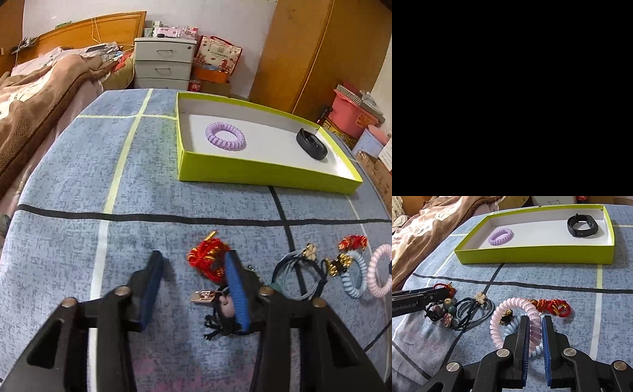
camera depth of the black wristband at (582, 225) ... 27.1 centimeters
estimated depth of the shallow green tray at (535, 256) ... 22.9 centimeters
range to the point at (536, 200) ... 124.7 centimeters
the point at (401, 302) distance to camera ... 15.6 centimeters
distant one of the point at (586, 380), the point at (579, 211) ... The point at (579, 211)
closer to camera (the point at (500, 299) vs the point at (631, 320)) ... The point at (631, 320)
